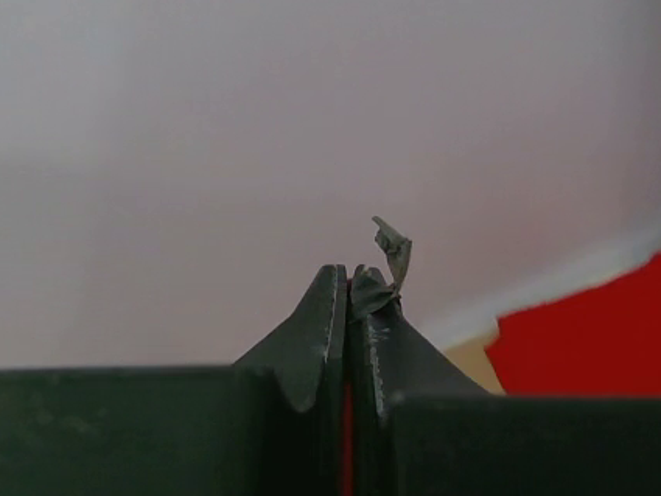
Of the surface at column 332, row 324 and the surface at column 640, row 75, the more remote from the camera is the surface at column 640, row 75.
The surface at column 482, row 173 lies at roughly 622 mm from the camera.
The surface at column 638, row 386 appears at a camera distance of 562 mm.
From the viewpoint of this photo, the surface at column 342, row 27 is 517 mm away.
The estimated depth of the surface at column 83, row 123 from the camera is 552 mm.
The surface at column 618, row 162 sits 629 mm from the camera.
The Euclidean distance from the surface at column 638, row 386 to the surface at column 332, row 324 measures 551 mm.
